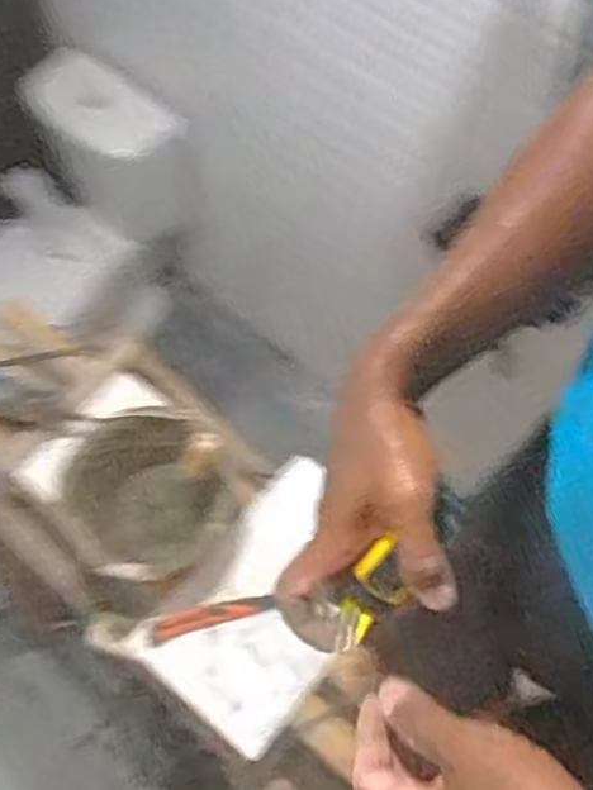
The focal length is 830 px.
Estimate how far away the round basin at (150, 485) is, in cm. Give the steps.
Edges: (61, 503), (237, 503)
Physical span ≈ 25.2 cm
Span in pixels = 237 - 61 = 176 px
Distance = focal length × physical span / span in pixels = 830 × 25.2 / 176 = 118.8 cm
